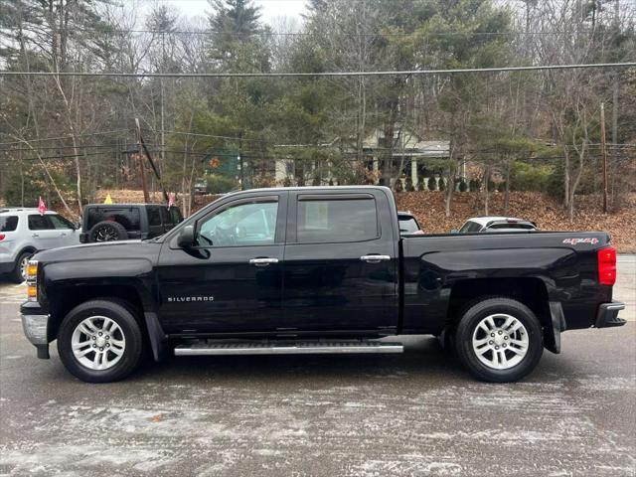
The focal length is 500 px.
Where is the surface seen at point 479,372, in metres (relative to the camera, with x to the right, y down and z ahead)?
(1.54, 1.28, 4.79)

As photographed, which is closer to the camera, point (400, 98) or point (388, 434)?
point (388, 434)

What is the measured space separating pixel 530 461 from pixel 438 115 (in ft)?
83.2

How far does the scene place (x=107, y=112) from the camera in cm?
3344

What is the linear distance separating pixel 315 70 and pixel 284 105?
2.73m

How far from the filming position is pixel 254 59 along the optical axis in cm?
3009

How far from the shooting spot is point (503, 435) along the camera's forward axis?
3.69 meters

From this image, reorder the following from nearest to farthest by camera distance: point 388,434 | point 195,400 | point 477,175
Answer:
point 388,434 < point 195,400 < point 477,175

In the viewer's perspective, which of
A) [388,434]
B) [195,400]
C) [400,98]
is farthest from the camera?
[400,98]

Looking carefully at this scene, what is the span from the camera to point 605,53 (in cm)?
2714

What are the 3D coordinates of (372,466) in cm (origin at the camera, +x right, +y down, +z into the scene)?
(35, 149, 327)

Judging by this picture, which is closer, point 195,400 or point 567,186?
point 195,400

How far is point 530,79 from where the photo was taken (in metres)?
26.6

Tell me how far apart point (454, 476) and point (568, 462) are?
0.81 metres

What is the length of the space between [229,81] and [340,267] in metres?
26.9

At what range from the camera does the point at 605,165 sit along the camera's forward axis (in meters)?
26.6

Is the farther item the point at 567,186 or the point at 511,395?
the point at 567,186

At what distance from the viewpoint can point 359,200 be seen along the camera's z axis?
16.4 feet

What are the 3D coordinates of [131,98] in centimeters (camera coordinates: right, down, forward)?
(-1347, -1009, 3622)

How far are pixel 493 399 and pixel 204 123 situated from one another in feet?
84.5

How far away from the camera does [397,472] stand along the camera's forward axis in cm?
319

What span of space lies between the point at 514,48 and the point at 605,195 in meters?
9.40

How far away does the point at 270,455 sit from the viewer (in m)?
3.43
